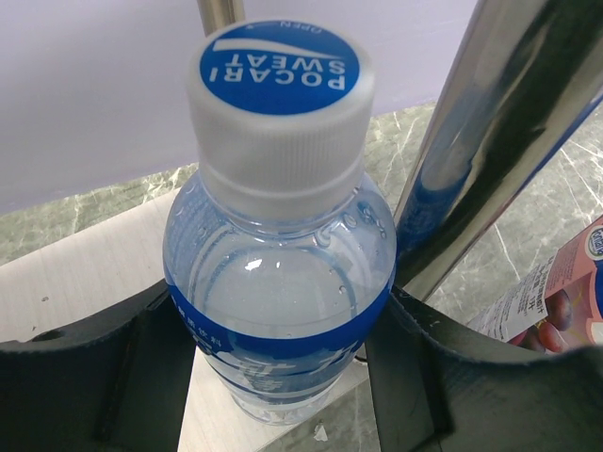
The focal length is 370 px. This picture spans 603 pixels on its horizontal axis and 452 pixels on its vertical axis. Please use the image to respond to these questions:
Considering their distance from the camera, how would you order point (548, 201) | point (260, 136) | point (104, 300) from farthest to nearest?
point (548, 201) > point (104, 300) > point (260, 136)

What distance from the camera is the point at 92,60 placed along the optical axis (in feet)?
0.942

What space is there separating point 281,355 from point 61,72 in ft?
1.018

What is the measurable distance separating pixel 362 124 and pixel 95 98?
31.8cm

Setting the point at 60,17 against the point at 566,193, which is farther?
the point at 566,193

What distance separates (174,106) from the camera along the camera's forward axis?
1.130 feet

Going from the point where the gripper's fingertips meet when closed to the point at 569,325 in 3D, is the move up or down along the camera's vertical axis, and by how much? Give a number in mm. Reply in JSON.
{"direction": "down", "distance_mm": 21}

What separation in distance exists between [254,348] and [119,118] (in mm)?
319

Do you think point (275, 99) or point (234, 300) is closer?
point (275, 99)

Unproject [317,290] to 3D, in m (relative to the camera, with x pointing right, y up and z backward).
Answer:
(0.004, -0.014, -0.086)

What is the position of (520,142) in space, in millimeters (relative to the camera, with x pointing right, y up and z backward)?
(42, 16, -70)

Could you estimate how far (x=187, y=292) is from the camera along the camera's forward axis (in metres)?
0.090

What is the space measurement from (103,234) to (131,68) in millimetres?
139

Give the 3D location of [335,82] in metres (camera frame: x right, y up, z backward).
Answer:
(0.007, 0.027, -0.067)

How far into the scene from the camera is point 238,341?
8.6 cm

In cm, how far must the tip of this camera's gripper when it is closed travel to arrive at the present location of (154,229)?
17.1

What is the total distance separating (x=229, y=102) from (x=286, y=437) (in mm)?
267

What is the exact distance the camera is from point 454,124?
0.077 m

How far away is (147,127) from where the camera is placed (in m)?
0.352

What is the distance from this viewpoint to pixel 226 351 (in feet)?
0.306

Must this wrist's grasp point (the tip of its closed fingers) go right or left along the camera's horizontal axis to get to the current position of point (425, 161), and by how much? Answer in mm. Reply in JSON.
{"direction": "right", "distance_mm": 37}

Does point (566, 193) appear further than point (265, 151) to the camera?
Yes

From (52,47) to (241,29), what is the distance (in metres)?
0.277

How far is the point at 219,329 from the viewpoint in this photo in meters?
0.083

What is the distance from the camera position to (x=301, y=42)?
0.239 feet

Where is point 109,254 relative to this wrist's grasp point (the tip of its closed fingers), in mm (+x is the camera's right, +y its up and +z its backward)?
(-135, -2, -122)

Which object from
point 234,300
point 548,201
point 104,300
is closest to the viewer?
point 234,300
